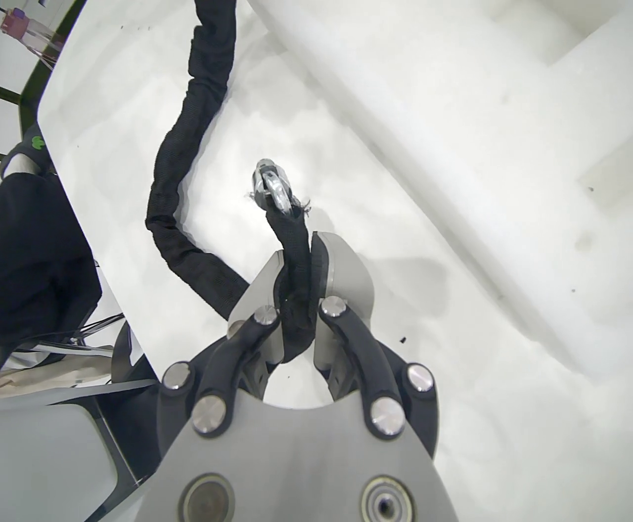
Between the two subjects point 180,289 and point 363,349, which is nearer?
point 363,349

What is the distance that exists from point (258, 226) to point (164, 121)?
163 mm

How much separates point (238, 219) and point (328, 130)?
10.4cm

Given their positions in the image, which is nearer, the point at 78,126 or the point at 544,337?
the point at 544,337

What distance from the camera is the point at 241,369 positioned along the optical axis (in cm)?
7.1

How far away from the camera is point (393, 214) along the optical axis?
159mm

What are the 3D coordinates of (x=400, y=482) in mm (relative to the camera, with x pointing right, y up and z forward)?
(20, -49, 46)

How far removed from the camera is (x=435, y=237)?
15.0cm

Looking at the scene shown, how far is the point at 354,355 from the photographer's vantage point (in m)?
0.070

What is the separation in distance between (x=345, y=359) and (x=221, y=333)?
0.175 m

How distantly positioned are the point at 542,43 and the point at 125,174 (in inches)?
14.72

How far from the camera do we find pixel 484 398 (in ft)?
0.460

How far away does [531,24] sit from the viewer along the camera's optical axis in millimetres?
109

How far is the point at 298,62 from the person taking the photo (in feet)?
0.583

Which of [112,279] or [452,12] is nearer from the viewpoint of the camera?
[452,12]

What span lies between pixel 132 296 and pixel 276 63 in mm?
281

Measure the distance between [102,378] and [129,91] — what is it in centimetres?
90.3

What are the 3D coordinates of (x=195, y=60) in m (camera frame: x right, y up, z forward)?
(-0.094, 0.159, 0.187)

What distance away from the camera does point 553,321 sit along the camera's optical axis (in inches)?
3.79

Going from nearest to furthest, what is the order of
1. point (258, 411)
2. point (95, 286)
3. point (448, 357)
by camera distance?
1. point (258, 411)
2. point (448, 357)
3. point (95, 286)

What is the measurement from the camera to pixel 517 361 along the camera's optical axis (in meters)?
0.133

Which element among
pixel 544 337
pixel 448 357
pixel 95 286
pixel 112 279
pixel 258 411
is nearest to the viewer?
pixel 258 411

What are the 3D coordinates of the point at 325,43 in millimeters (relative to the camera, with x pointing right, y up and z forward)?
(10, 121, 131)
